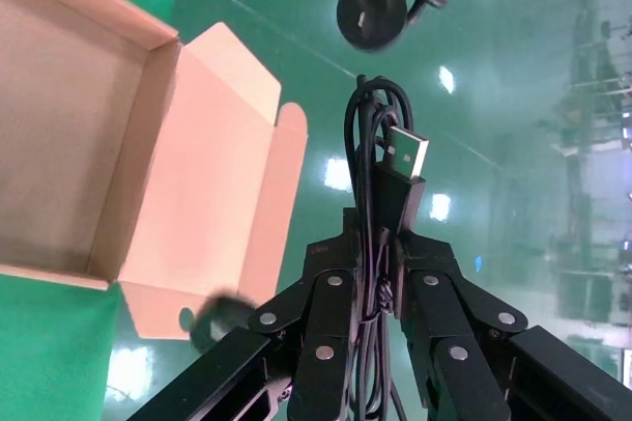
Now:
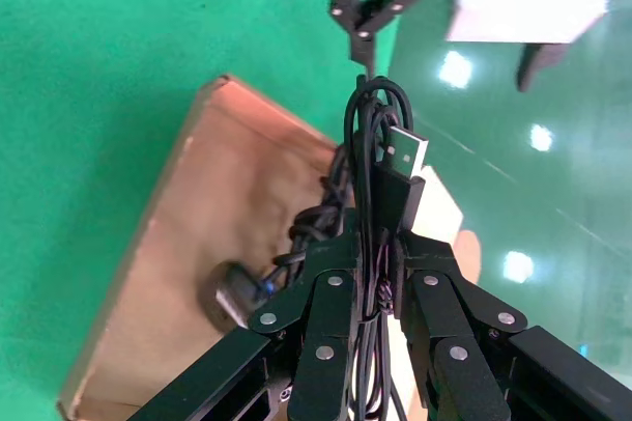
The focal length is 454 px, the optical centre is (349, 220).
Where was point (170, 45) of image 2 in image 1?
out of view
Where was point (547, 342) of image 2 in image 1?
on the gripper
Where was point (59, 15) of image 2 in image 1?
out of view
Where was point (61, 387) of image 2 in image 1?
out of view
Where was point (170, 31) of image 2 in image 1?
out of view
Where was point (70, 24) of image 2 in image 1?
out of view
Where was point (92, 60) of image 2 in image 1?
out of view
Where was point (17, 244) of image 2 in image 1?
out of view
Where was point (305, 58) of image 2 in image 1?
out of view
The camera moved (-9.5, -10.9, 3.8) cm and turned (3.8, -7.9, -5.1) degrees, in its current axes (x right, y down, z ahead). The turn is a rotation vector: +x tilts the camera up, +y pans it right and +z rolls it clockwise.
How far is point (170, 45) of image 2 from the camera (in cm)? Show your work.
In image 1: out of view, so can't triangulate
Estimated depth ≈ 33.5 cm
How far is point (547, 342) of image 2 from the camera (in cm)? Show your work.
In image 1: it moves with the camera, so can't triangulate
Estimated depth ≈ 9.5 cm
